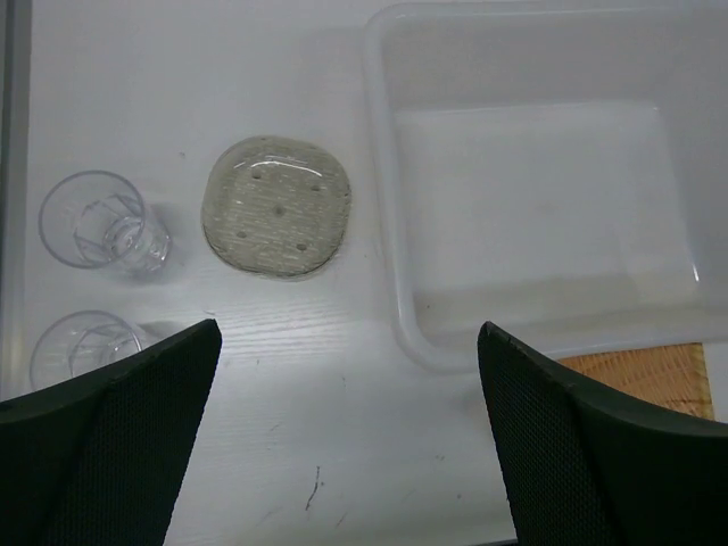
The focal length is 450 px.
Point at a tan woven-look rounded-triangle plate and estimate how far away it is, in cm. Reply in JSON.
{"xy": [276, 204], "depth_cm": 46.0}
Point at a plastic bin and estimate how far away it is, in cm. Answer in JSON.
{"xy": [549, 135], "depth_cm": 49.4}
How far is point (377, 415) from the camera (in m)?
0.433
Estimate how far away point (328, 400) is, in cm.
43.1
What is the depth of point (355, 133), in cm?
48.2
